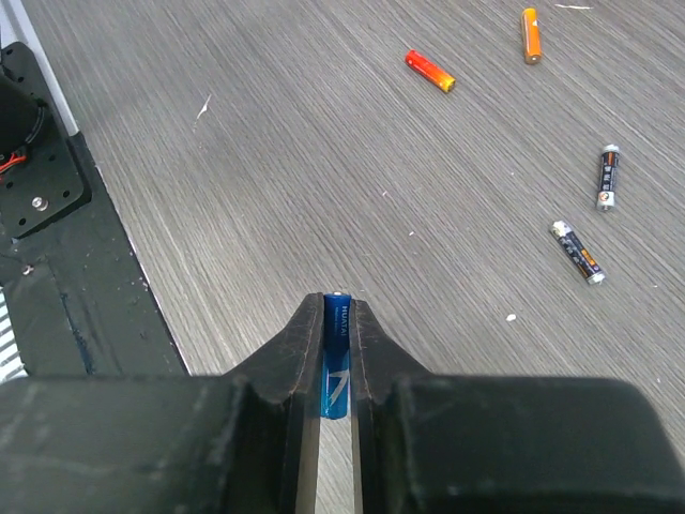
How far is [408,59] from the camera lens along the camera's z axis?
30.9cm

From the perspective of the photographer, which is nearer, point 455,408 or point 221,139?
point 455,408

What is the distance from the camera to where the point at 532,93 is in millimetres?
291

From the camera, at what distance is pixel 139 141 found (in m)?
0.339

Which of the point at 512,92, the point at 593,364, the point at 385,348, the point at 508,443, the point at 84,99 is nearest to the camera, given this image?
the point at 508,443

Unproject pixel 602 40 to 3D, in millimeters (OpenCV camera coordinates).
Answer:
(184, -154, 295)

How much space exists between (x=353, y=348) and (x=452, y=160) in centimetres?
22.0

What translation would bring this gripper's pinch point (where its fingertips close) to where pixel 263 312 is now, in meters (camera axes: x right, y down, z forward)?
(-0.050, 0.019, 0.127)

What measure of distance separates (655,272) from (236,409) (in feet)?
0.917

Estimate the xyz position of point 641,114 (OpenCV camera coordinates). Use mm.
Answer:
(196, -94, 273)

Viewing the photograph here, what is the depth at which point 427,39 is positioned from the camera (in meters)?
0.321

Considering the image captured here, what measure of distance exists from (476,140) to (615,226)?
10.2 centimetres

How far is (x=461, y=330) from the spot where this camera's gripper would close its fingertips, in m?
0.128

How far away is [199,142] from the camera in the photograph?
32.7cm

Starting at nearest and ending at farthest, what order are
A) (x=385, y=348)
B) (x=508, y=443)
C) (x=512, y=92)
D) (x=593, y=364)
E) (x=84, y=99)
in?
1. (x=508, y=443)
2. (x=385, y=348)
3. (x=593, y=364)
4. (x=512, y=92)
5. (x=84, y=99)

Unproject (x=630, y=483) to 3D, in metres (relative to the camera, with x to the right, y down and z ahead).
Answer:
(0.021, 0.016, 0.030)

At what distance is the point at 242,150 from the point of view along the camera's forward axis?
318 mm

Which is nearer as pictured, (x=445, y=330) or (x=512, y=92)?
(x=445, y=330)

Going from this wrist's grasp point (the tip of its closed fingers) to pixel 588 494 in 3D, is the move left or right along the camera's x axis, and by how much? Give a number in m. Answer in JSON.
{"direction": "right", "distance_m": 0.020}

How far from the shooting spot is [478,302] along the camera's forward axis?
25.5 cm

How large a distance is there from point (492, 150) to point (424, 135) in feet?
0.157

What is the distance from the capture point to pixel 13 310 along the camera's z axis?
30.6 cm

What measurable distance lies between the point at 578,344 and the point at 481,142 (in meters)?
0.143

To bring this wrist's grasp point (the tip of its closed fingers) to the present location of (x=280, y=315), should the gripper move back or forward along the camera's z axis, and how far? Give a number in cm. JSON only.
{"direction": "forward", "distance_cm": 12.4}

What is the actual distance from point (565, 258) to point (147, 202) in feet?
0.971

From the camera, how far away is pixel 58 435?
0.104ft

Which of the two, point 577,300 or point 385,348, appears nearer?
point 385,348
